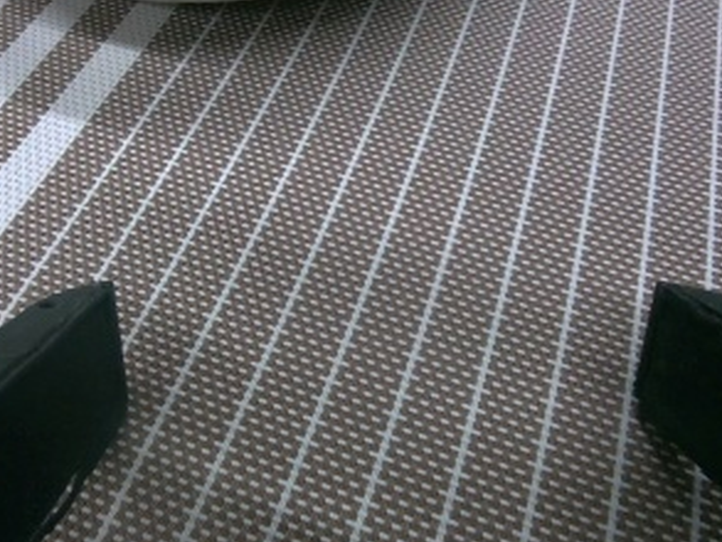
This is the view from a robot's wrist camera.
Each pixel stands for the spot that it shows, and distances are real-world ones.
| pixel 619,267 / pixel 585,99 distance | 4.6 cm |
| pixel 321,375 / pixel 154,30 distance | 10.5 cm |
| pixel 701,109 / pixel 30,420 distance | 15.3 cm |
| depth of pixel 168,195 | 11.8 cm |
